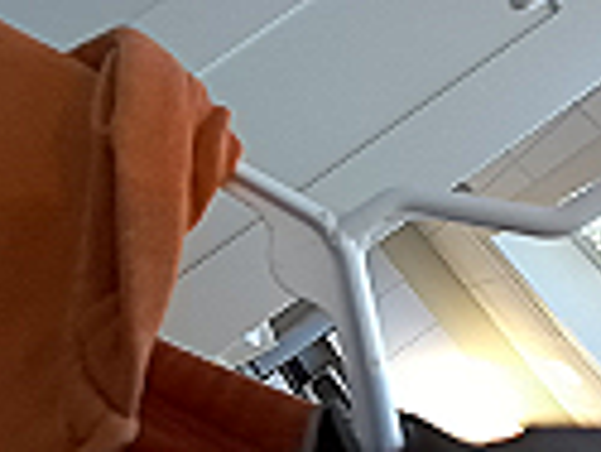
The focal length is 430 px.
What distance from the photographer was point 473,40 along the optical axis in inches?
21.02

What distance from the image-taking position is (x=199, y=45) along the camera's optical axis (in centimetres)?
52.1

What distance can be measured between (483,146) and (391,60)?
5.85 inches

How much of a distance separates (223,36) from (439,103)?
27.0 cm

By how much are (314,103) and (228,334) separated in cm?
28.8

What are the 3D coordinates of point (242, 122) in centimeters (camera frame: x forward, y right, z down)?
(51.5, -6.9, -12.3)

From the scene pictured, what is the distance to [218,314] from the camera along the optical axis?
1.572 feet

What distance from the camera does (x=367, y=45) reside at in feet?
1.740

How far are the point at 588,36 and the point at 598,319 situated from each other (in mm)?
2723

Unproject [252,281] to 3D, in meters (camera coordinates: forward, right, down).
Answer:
(0.486, -0.055, 0.063)

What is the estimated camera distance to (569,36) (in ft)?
1.763

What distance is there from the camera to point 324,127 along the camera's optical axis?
513 mm

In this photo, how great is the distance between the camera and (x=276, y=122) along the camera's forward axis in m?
0.513

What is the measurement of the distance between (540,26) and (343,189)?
314 mm

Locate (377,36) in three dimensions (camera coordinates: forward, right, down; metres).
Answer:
(0.533, 0.093, -0.230)

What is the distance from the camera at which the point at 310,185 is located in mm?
501

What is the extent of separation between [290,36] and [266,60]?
43 millimetres

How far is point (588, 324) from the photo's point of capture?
268.4 centimetres
